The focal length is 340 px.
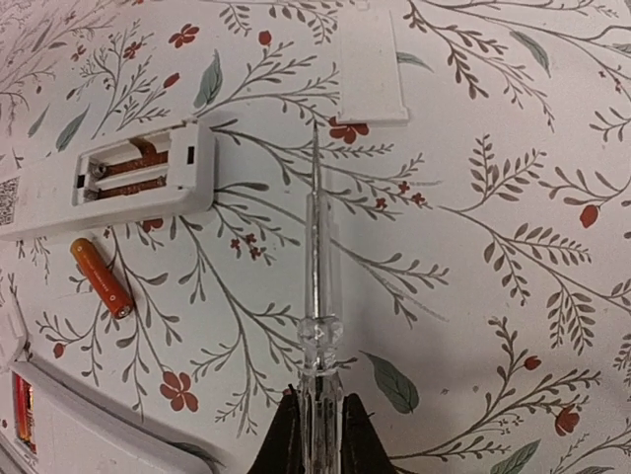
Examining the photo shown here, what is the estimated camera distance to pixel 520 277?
103mm

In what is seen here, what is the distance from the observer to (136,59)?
0.487ft

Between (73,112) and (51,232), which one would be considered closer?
(51,232)

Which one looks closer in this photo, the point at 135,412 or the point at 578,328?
the point at 578,328

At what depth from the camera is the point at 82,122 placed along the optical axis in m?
0.15

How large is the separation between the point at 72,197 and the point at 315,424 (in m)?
0.13

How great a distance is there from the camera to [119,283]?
0.13m

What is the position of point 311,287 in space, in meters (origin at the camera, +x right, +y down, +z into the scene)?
(-0.002, 0.018, 0.114)

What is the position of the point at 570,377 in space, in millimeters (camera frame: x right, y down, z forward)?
(95, 53, 94)

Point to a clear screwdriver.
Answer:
[315, 297]

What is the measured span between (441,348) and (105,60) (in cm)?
22.4

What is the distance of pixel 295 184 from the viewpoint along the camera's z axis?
12.1 centimetres

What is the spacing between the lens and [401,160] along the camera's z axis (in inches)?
4.59

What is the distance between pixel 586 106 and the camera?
10.7cm

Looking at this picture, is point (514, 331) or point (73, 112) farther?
point (73, 112)

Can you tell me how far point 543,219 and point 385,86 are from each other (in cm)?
7.9

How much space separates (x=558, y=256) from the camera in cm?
10.2

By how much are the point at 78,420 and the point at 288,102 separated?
16.3cm
